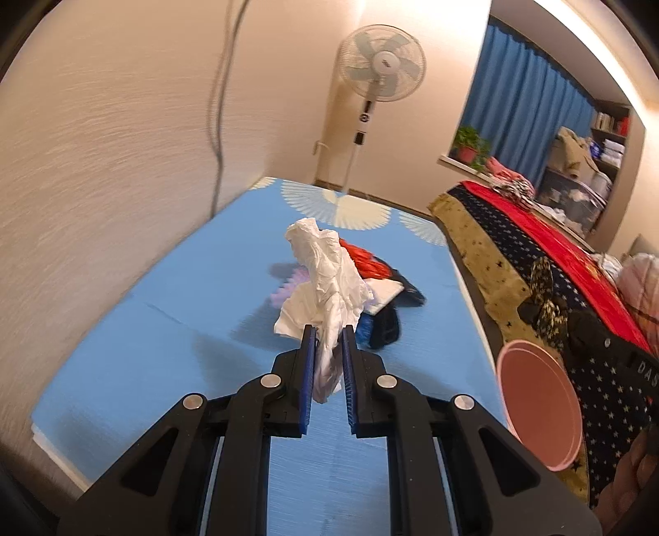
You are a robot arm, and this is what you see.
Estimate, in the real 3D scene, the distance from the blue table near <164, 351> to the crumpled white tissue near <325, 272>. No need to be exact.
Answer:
18 centimeters
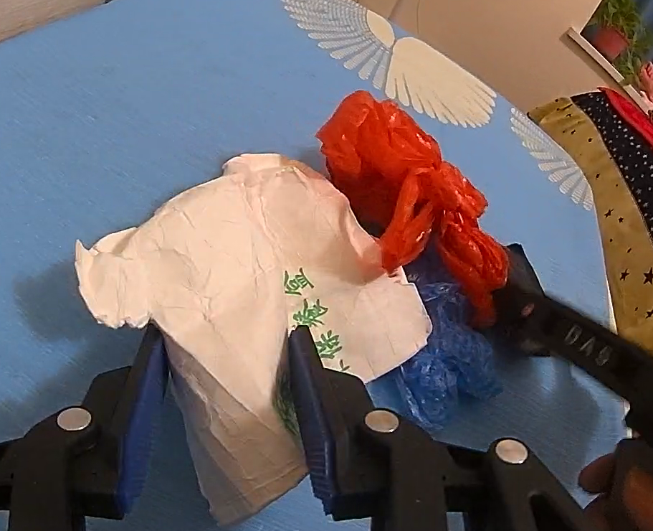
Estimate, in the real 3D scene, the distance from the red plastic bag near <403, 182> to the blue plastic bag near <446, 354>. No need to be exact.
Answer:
8 centimeters
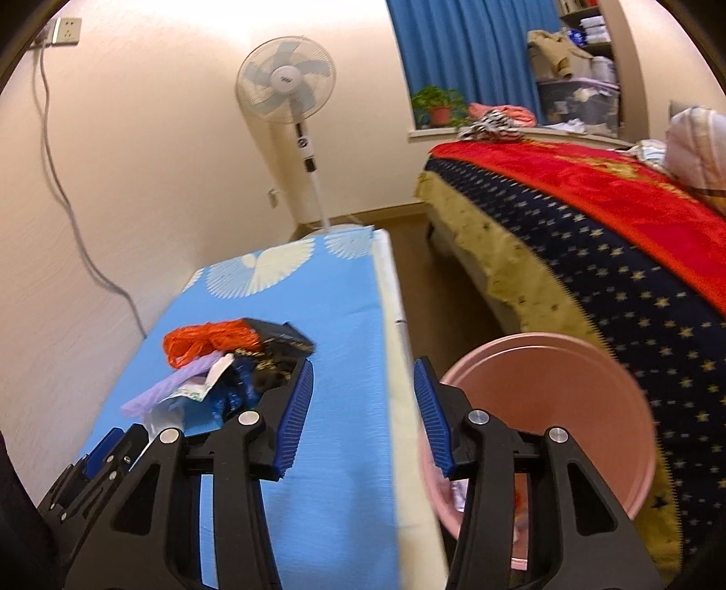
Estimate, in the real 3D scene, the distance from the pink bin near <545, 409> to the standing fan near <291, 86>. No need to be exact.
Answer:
131 centimeters
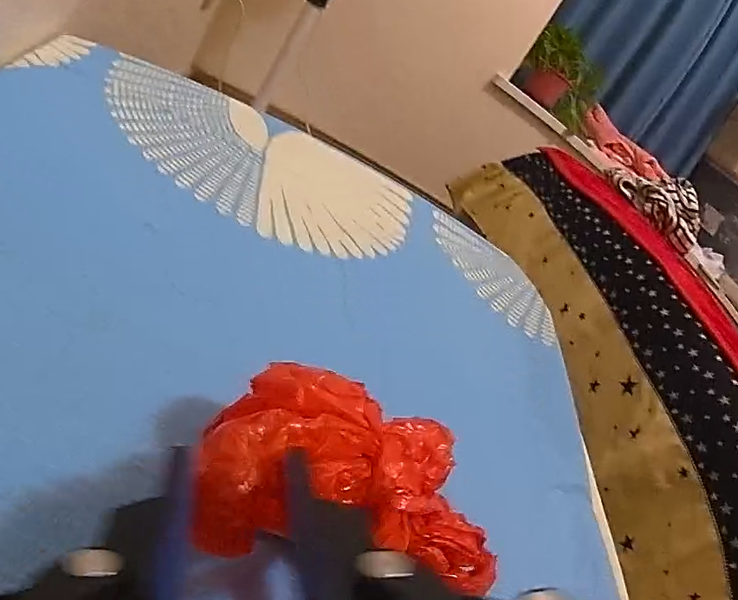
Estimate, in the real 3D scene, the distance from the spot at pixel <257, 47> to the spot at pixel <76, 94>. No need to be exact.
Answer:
112 centimeters
